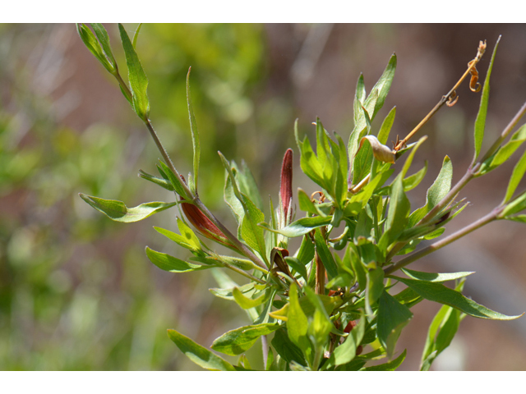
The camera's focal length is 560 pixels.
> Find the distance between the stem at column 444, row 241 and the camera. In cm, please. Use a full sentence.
The distance between the lens and the stem at column 444, row 241 is 13.9 cm.
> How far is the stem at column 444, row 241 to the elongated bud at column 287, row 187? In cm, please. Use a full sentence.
As the crow flies, the stem at column 444, row 241 to the elongated bud at column 287, row 187 is 5.8 cm.
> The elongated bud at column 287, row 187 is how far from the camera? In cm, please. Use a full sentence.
The distance between the lens and the elongated bud at column 287, row 187 is 18.1 cm.
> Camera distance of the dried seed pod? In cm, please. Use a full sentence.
The distance between the lens and the dried seed pod is 14.5 cm.
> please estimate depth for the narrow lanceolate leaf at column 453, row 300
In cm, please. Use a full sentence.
In this image, the depth of the narrow lanceolate leaf at column 453, row 300 is roughly 15.3 cm.
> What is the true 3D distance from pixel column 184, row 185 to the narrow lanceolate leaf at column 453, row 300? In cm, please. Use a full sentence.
In the real scene, pixel column 184, row 185 and the narrow lanceolate leaf at column 453, row 300 are separated by 8.2 cm, point to point.
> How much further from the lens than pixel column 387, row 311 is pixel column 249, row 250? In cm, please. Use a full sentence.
Along the optical axis, pixel column 249, row 250 is offset behind pixel column 387, row 311 by 2.3 cm.
